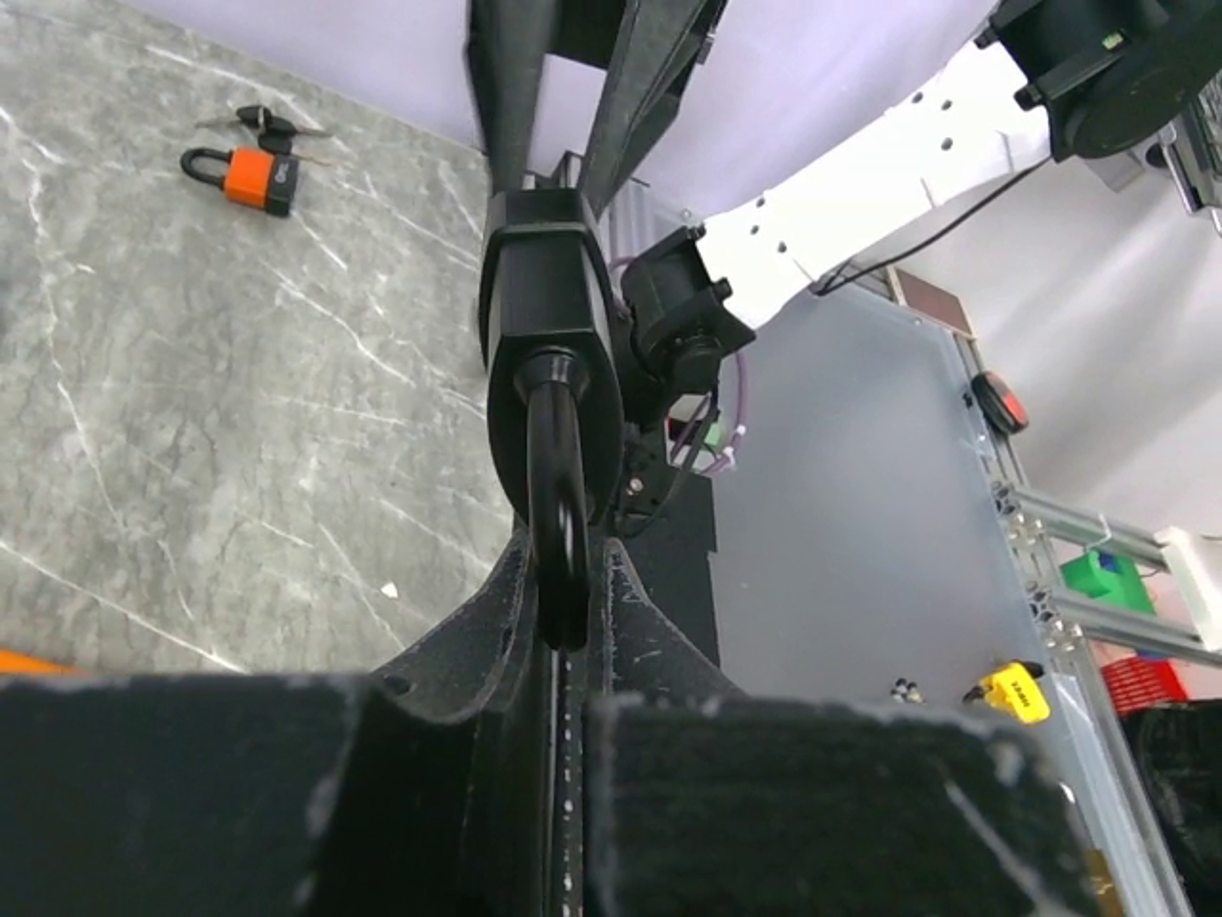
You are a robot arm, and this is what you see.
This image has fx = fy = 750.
- What does the small orange padlock at (260, 180) measure lengthwise?
- approx. 7 centimeters
